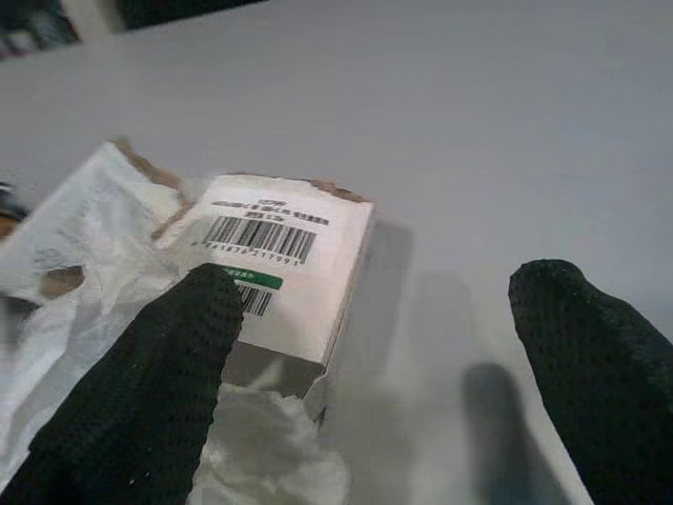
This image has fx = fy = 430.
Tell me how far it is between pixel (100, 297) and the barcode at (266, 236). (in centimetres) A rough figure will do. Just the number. 5
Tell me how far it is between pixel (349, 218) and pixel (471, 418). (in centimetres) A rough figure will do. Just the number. 7
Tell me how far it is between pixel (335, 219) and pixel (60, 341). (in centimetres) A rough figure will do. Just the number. 9
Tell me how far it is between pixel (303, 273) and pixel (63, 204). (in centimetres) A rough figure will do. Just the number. 9
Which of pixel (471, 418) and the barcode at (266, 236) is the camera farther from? barcode at (266, 236)
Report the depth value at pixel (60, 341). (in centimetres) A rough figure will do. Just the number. 11
